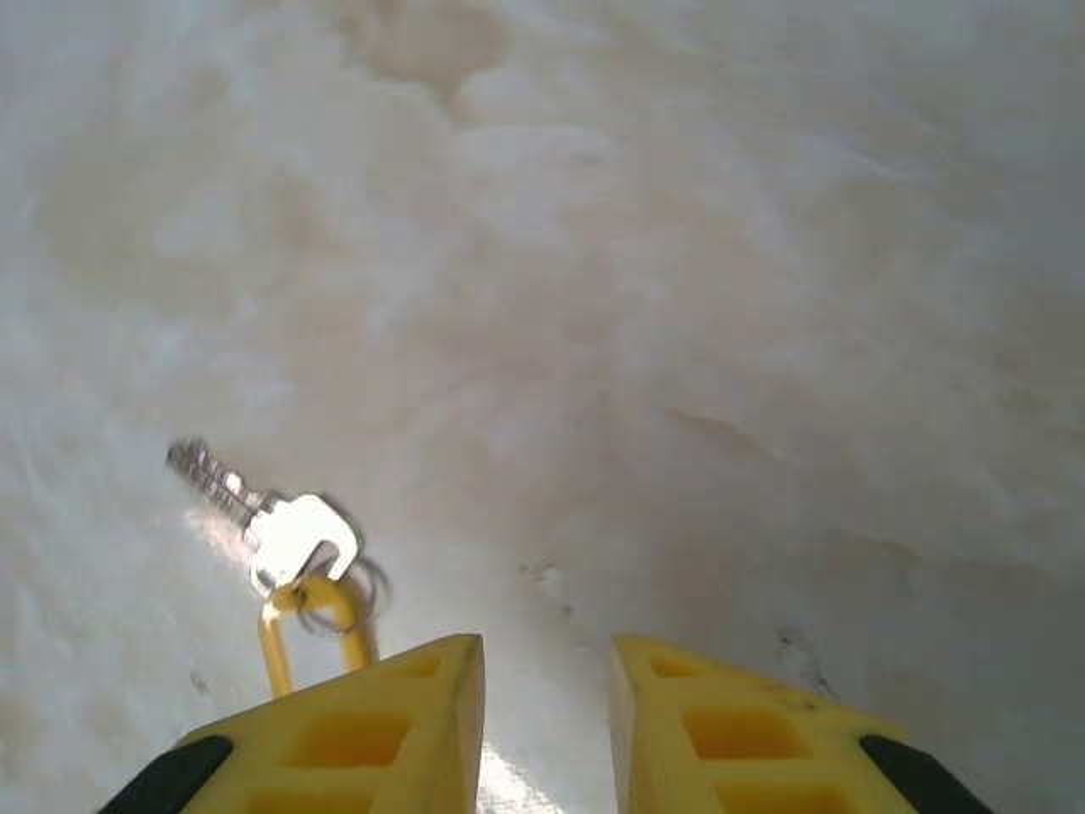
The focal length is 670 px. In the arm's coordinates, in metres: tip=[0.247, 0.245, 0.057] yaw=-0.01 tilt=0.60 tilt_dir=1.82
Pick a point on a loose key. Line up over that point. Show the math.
Loose key: at (299, 533)
Where the gripper would land: (585, 610)
Gap right in the picture ~ -0.064 m
Gap up in the picture ~ 0.016 m
Picture right, in the arm's axes = (cos(yaw), sin(yaw)) = (cos(-0.01), sin(-0.01)) = (1.000, -0.010)
Picture up, in the arm's axes = (-sin(yaw), cos(yaw)) = (0.010, 1.000)
Move = gap right * picture right + gap up * picture up = -0.064 * (1.000, -0.010) + 0.016 * (0.010, 1.000) = (-0.064, 0.017) m
Goal = tip + move = (0.247, 0.245) + (-0.064, 0.017) = (0.183, 0.262) m
Length of the move = sqrt((-0.064)**2 + 0.017**2) = 0.066 m
Lined up before the move (within 0.02 m)? 0.066 >= 0.02, so no
